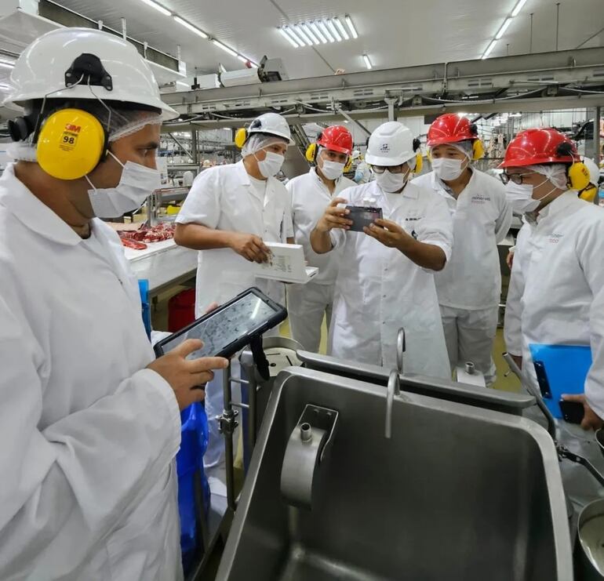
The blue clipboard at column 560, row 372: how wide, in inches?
Approx. 8.3 inches.

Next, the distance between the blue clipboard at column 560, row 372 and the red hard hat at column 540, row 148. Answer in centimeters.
Approx. 74.0 centimeters.

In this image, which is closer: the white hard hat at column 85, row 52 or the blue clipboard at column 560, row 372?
The white hard hat.

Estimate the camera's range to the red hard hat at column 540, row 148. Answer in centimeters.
Approx. 164.2 centimeters.

